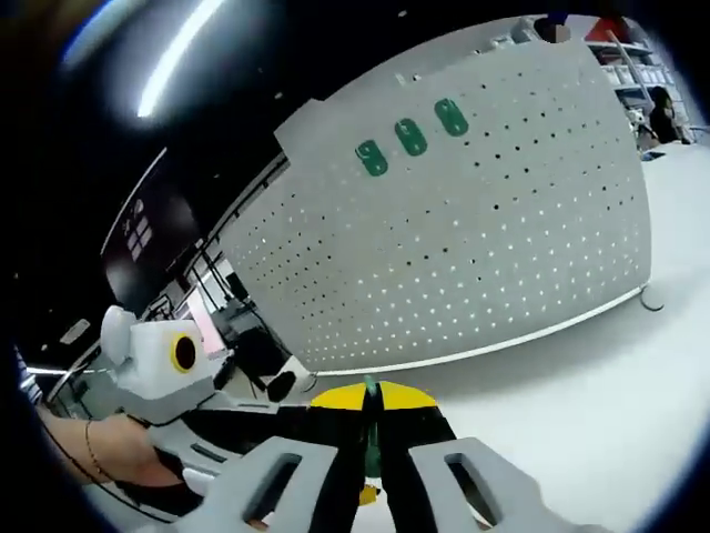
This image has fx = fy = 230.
Estimate the camera's range to pixel (419, 152). [inches]
Answer:
9.1 inches.
How far is the pegboard mounting plate near (477, 244) from pixel (419, 152) in inches?
Answer:
4.9 inches.
How much larger is the depth of pixel (220, 262) than that of pixel (560, 249) in inches?
Answer:
175.5 inches.
20 inches — is pixel (429, 221) closer than that to the camera?
Answer:
Yes.
Check whether the distance from the camera to the pegboard mounting plate near (477, 244) exceeds 20 inches.
Answer:
No.
What is the distance between the camera and pixel (458, 238) in inches?
Answer:
10.3 inches.
Checking: how far is pixel (324, 108) from my camera right now in inches?
Answer:
94.3 inches.
